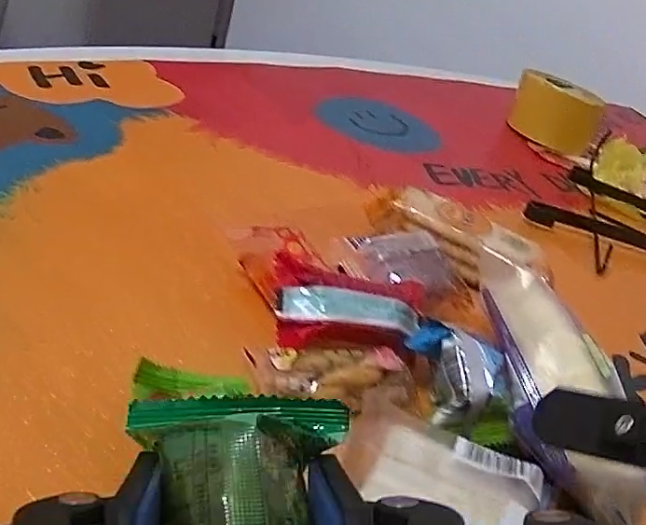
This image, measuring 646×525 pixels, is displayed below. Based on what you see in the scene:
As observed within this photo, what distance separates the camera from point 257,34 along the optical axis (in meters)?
1.88

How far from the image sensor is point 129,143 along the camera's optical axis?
373 mm

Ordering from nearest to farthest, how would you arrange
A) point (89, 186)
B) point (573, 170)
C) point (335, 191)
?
point (89, 186) → point (335, 191) → point (573, 170)

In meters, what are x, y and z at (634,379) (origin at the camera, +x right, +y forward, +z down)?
(0.157, 0.321, 0.055)

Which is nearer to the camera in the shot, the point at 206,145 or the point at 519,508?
the point at 519,508

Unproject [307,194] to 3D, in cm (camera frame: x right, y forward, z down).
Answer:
(-0.8, 37.7, -3.7)

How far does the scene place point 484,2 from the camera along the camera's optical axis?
1150 millimetres

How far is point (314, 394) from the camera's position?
0.23 m

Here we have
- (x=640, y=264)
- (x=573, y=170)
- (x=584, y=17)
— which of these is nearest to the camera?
(x=640, y=264)

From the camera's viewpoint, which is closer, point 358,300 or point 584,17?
point 358,300

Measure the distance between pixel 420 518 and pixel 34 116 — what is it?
1.158ft

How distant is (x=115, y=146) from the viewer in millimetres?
366

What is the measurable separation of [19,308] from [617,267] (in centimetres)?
35.2

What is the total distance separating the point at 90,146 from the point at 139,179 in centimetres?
4.3

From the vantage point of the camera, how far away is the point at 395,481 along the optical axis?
19.5 centimetres

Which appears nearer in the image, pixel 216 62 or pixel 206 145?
pixel 206 145

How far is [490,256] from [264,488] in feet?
0.64

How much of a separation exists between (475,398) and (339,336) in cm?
5.4

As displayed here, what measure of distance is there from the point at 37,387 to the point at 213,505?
11.5 centimetres

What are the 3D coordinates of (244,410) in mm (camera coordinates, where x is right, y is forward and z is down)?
(-16, 140, 30)

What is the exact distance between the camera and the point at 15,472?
0.19 m

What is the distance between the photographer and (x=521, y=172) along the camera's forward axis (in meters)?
0.50

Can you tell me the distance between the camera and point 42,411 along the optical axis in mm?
209
